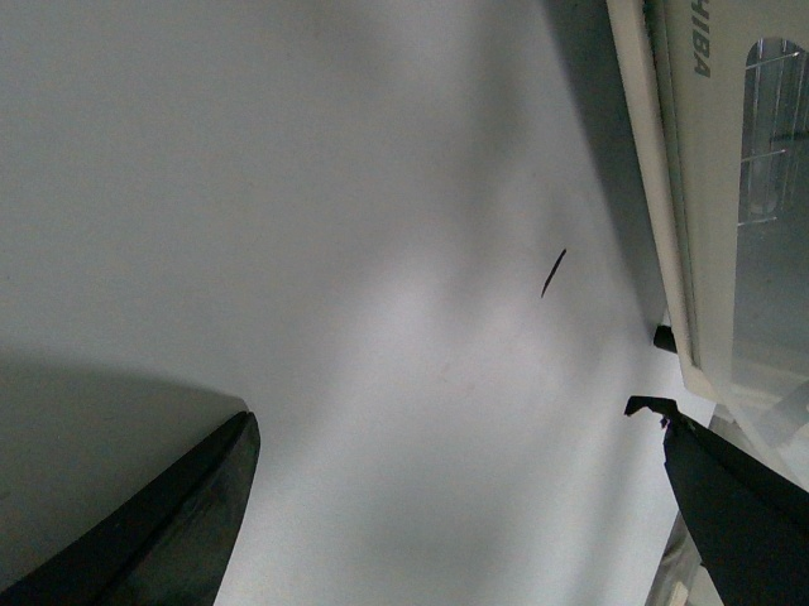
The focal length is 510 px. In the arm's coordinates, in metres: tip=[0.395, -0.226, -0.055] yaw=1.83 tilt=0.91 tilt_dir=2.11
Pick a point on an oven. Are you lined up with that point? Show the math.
Oven: pixel (728, 164)
Where the gripper would land, going straight down: (345, 376)
Gap right in the image ≈ 0.104 m
Gap up in the image ≈ 0.049 m
Image right, in the arm's axes = (cos(yaw), sin(yaw)) = (cos(1.83), sin(1.83)) = (-0.256, 0.967)
Image up, in the arm's axes = (-sin(yaw), cos(yaw)) = (-0.967, -0.256)
Move = gap right · image right + gap up · image up = 0.104 · (-0.256, 0.967) + 0.049 · (-0.967, -0.256) = (-0.074, 0.088) m
New position = tip + move = (0.395, -0.226) + (-0.074, 0.088) = (0.321, -0.138) m
Distance to move = √((-0.074)² + 0.088²) = 0.115 m
Lined up (within 0.02 m)? 0.115 ≥ 0.02, so no
